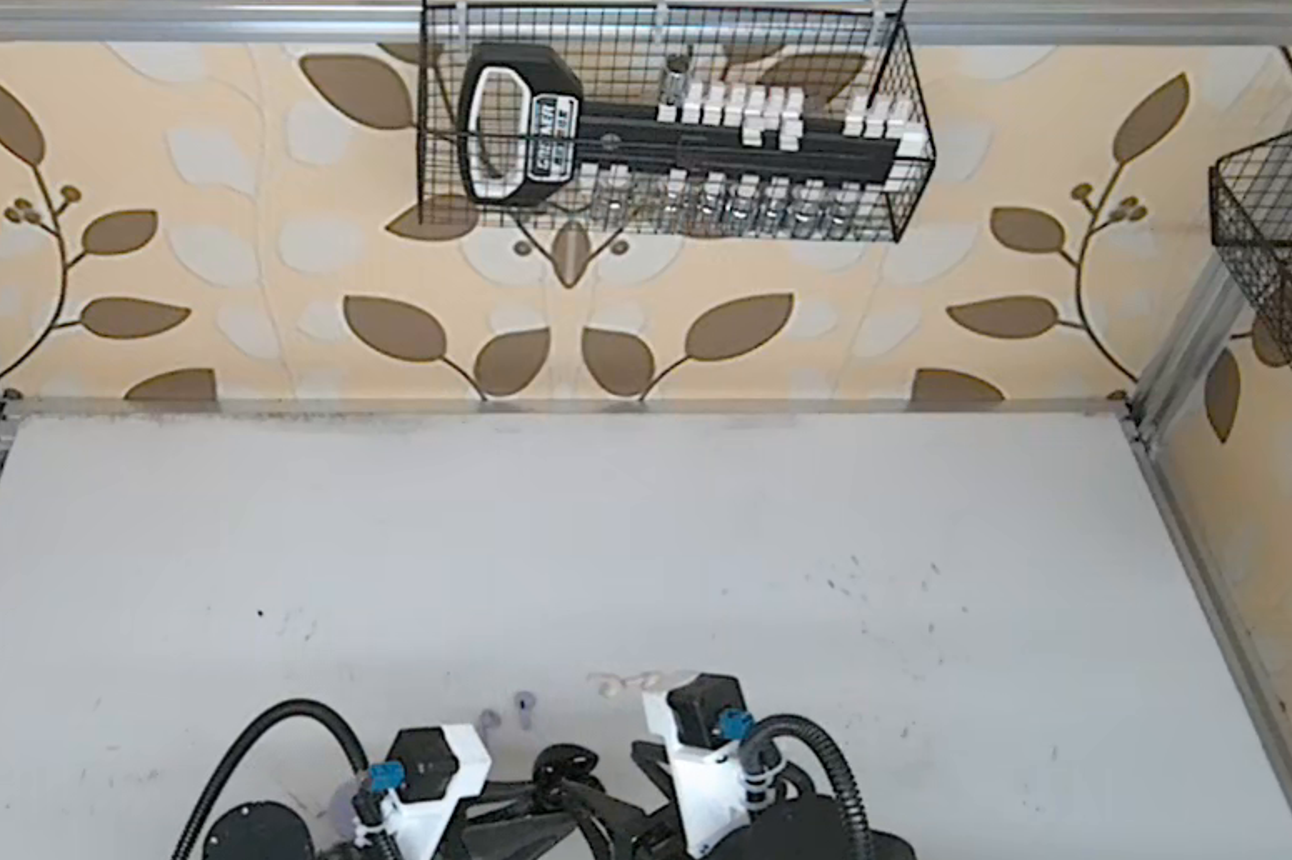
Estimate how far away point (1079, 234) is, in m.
1.106
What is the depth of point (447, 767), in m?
0.649
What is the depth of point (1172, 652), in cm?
105.2
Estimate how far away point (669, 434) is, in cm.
121.9
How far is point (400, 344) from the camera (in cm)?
120.2
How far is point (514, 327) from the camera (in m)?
1.184
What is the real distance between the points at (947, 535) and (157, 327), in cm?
77.9
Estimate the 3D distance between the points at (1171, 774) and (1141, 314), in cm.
45.2
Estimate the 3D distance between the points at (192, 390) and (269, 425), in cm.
9.5
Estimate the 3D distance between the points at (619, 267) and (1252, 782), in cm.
67.8
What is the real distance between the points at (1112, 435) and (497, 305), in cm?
62.0
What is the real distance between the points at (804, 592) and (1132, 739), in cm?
28.3
